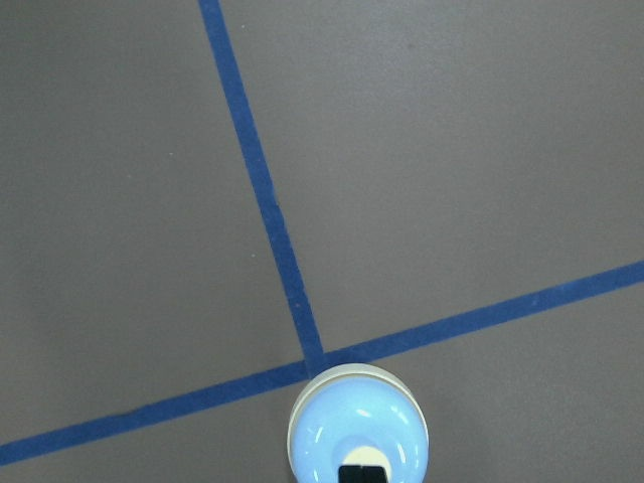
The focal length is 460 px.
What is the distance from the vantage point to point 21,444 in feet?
0.769

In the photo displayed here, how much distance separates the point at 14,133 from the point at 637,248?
0.319m

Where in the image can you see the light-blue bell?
[357,436]

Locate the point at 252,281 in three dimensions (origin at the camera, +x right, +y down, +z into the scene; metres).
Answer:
(-0.035, 0.021, 0.233)

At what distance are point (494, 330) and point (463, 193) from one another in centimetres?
7.0

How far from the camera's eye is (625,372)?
0.230m

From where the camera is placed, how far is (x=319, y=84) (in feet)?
0.768

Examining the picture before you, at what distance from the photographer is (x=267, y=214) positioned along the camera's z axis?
236 millimetres

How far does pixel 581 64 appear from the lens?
0.766 feet

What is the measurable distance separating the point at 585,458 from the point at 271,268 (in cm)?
18.2

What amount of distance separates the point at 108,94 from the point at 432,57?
16.5cm

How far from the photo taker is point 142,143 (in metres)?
0.234

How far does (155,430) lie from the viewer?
23.6 cm

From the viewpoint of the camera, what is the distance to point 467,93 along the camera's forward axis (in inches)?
9.19

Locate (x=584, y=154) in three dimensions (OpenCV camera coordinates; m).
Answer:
(0.131, -0.043, 0.232)
